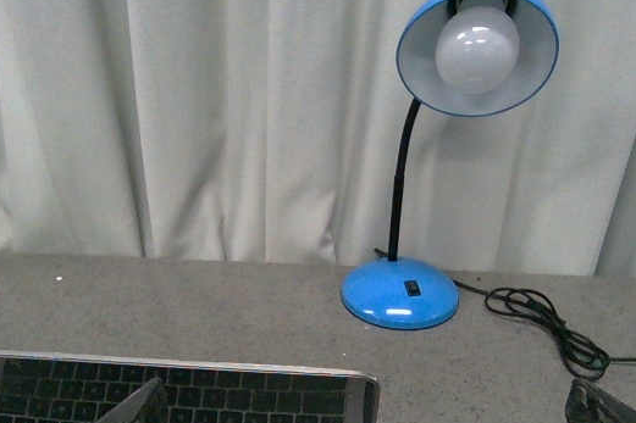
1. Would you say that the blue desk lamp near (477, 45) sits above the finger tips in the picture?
Yes
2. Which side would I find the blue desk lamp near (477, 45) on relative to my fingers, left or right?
Right
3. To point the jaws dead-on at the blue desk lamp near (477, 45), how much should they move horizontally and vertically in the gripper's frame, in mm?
Right by 105 mm, up by 43 mm
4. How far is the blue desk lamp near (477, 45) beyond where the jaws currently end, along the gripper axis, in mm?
307 mm
